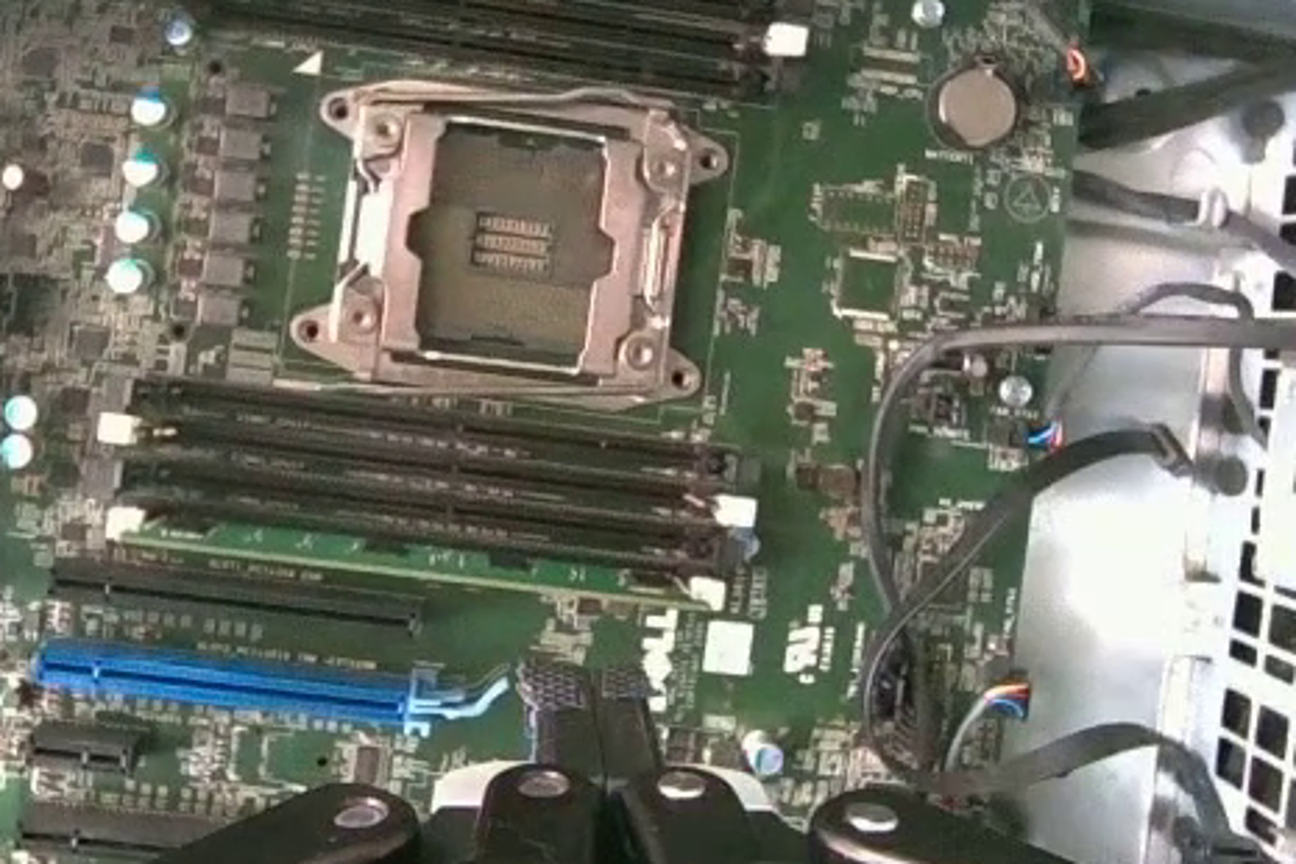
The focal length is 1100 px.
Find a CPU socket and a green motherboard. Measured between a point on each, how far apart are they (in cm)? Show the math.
CPU socket: at (517, 218), depth ≈ 27.7 cm
Green motherboard: at (207, 394), depth ≈ 27.1 cm
Difference in the image plane ≈ 8.8 cm
Depth difference = 27.7 - 27.1 = 0.6 cm
Distance = √(difference in the image plane² + depth difference²) = √(8.8² + 0.6²) = 8.8 cm
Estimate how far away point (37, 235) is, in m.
0.273
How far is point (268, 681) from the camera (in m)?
0.265
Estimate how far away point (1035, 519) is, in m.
0.300
